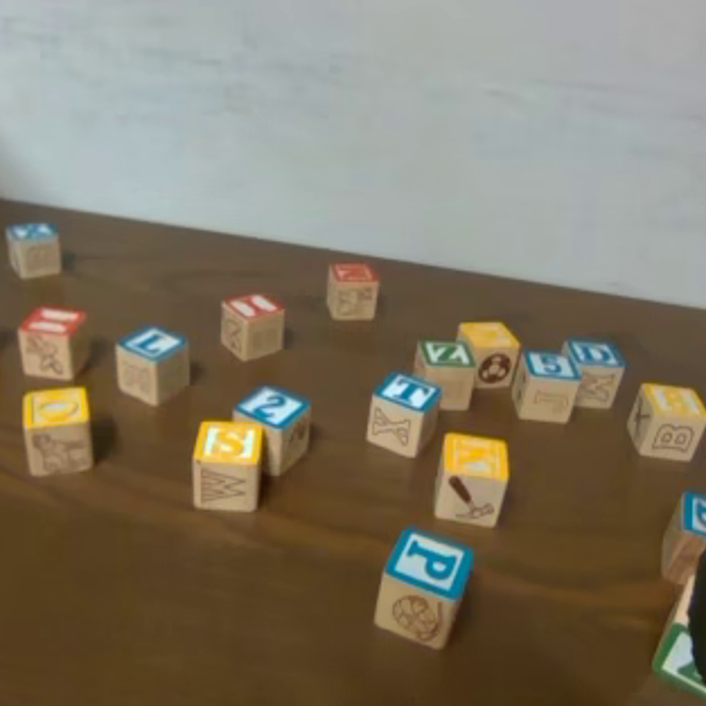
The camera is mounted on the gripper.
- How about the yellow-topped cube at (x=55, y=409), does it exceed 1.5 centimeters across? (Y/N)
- Y
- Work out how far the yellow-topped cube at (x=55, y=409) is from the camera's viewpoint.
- approx. 0.354 meters
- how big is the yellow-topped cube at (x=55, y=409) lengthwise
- approx. 0.041 meters
